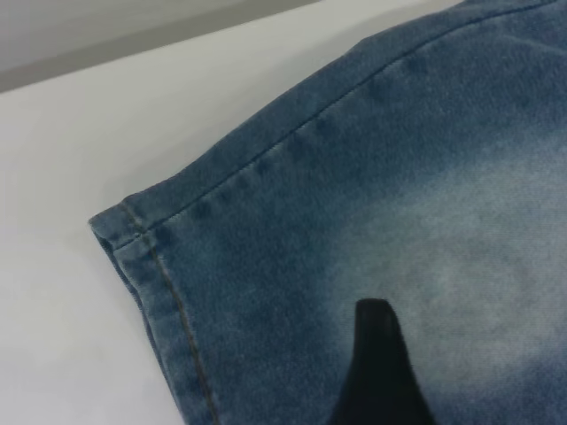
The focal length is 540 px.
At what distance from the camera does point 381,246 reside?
27.0cm

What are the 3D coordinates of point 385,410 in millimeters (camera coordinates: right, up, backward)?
(14, -29, -82)

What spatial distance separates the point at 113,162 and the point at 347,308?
145 millimetres

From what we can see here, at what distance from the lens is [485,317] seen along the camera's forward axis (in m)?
0.27

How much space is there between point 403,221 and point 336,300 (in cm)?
5.2

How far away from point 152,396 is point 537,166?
22.3 cm

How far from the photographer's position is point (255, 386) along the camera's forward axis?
261 mm

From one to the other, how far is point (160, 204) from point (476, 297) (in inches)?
6.48

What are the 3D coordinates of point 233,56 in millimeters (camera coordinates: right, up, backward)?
(-31, 90, -300)

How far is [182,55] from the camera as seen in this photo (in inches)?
11.87

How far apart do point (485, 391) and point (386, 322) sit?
176 millimetres

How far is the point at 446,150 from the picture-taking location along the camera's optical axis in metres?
0.28

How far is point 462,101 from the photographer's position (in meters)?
0.28

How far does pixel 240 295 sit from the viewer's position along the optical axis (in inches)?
10.55

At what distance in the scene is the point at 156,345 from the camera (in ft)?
0.89

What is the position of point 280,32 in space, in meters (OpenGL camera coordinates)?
(-0.005, 0.104, -0.302)

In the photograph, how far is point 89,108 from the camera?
0.30 m

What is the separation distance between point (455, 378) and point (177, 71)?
8.46 inches
